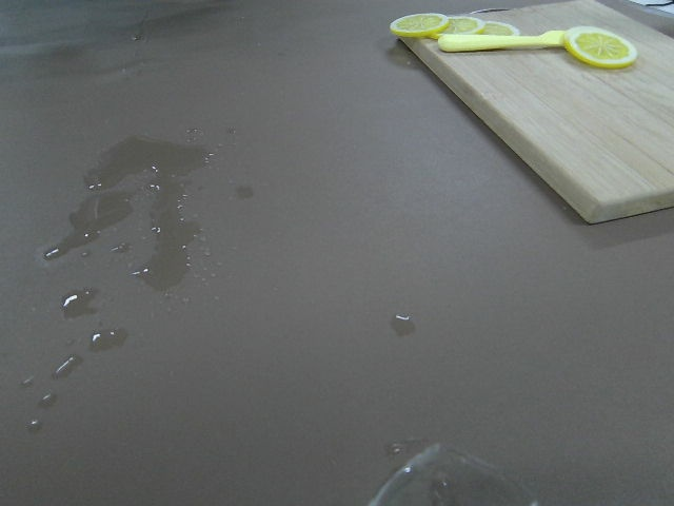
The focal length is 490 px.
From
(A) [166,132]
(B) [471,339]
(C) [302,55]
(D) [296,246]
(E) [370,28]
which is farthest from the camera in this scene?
(E) [370,28]

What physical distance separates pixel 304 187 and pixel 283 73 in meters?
0.187

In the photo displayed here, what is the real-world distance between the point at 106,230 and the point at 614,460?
290 millimetres

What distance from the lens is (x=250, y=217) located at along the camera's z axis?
1.003ft

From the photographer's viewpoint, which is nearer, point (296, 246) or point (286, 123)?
point (296, 246)

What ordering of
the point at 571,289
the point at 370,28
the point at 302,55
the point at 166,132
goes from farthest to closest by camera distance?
the point at 370,28 → the point at 302,55 → the point at 166,132 → the point at 571,289

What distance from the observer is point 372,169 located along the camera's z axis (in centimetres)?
34.3

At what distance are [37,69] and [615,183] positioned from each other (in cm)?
52.2

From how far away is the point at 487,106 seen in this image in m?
0.378

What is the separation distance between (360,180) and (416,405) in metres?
0.169

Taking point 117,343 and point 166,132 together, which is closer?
point 117,343

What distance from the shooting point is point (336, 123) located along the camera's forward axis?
39.1 cm

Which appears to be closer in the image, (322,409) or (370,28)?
(322,409)

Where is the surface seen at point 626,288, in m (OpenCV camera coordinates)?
(0.153, 0.020, 0.258)

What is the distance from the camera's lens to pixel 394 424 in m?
0.205

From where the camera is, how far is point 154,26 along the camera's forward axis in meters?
0.563

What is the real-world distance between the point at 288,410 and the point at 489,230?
16.2 cm

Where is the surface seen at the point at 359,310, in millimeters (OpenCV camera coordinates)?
(11, 30, 250)

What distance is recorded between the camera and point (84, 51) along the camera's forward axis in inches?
20.16

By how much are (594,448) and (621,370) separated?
0.045 meters

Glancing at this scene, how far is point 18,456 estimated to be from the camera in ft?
0.645

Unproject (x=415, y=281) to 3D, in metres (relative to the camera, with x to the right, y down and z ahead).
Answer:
(0.042, 0.017, 0.264)

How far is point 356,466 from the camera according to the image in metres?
0.192
